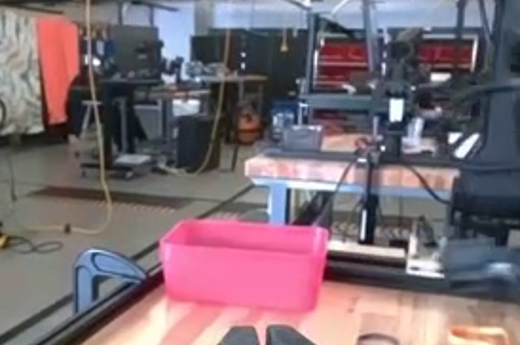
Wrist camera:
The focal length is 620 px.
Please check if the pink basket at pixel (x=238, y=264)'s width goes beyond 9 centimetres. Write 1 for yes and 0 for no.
1

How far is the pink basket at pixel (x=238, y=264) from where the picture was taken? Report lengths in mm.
Maybe 663 millimetres.

